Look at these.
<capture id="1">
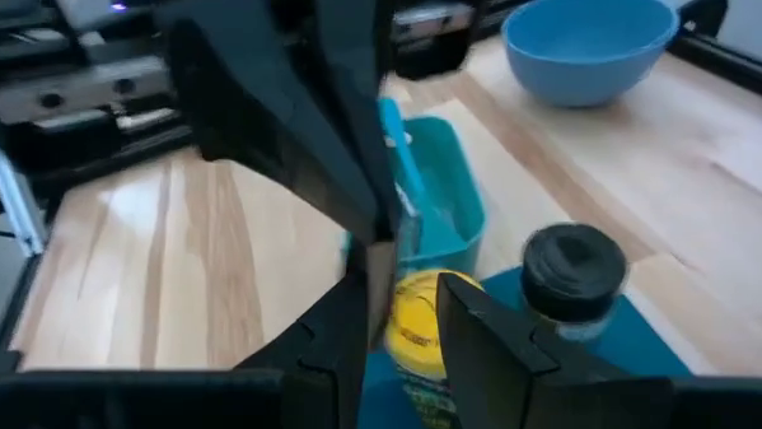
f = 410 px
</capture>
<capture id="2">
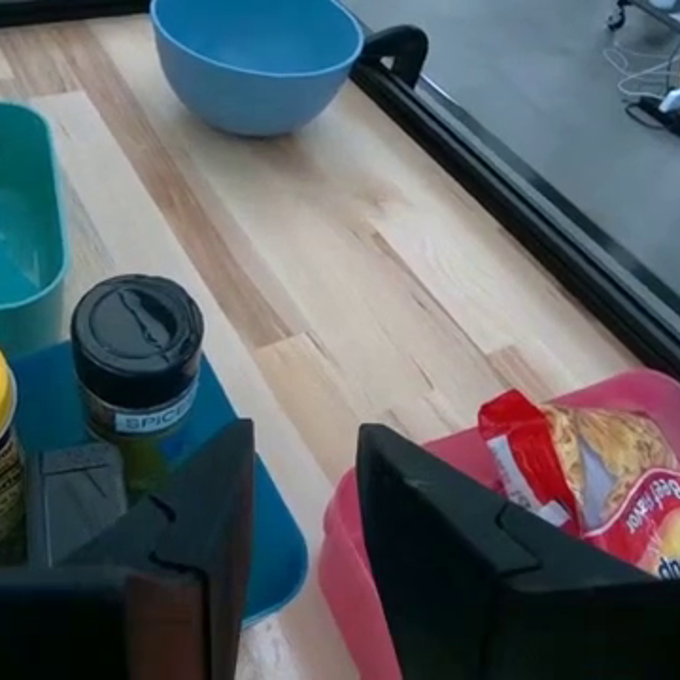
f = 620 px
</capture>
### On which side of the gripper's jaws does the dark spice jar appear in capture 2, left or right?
left

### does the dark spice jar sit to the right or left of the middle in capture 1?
right

